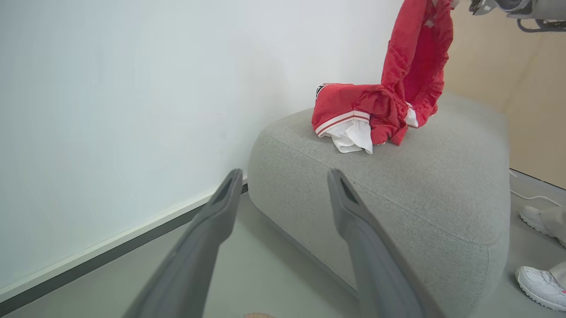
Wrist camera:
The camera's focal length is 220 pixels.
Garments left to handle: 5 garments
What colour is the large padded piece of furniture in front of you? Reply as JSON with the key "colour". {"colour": "grey"}
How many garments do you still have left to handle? 5 garments
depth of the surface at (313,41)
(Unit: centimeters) 71.1 cm.
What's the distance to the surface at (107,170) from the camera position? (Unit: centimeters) 43.7 cm.
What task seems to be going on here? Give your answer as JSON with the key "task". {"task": "handling a piece of clothing on a padded seat"}
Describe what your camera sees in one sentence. A red and white garment is being held up at one end over a rounded grey upholstered seat beside a white wall, with two dark gripper fingers in the foreground and someone's white shoes at the right edge.
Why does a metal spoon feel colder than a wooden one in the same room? Metal conducts heat away from your hand faster than wood does.
